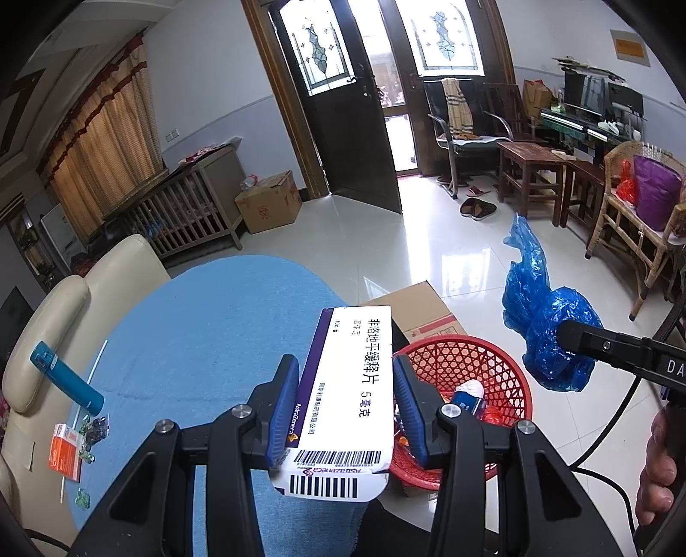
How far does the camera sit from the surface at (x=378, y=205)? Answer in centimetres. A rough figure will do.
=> 196 cm, roughly.
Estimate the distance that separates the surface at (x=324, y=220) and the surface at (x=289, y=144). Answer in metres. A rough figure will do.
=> Approximately 0.83 m.
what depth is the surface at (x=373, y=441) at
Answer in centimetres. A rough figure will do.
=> 7 cm from the camera.
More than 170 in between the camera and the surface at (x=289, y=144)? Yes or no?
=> No
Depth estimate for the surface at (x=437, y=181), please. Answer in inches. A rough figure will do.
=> It's about 79 in away.
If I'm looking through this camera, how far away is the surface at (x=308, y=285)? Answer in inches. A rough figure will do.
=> Somewhere near 19 in.
